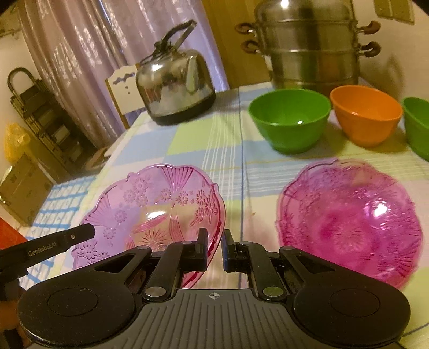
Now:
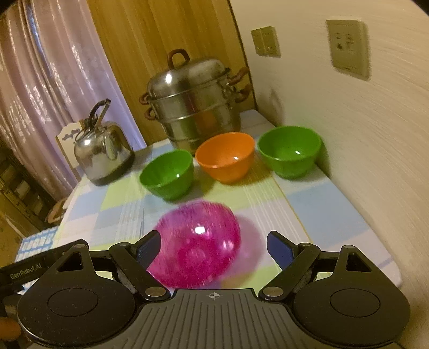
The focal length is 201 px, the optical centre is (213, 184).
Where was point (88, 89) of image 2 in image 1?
[149, 31]
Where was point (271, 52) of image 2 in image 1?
[399, 16]
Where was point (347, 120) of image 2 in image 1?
out of view
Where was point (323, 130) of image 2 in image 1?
out of view
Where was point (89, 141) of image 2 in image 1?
[159, 66]
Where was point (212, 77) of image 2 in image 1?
[342, 17]
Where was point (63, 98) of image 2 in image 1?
[119, 40]
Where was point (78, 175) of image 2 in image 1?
[126, 122]
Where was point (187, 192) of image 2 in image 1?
[311, 147]
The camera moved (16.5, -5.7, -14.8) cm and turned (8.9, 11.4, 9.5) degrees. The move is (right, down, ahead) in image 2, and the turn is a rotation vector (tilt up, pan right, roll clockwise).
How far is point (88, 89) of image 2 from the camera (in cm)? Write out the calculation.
Same point in image 1: (149, 31)
Lens distortion: too large to triangulate
Depth by eye ≈ 129.3 cm
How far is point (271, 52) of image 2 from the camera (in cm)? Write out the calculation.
Same point in image 1: (399, 16)
Lens distortion: too large to triangulate
Depth by eye ≈ 44.3 cm
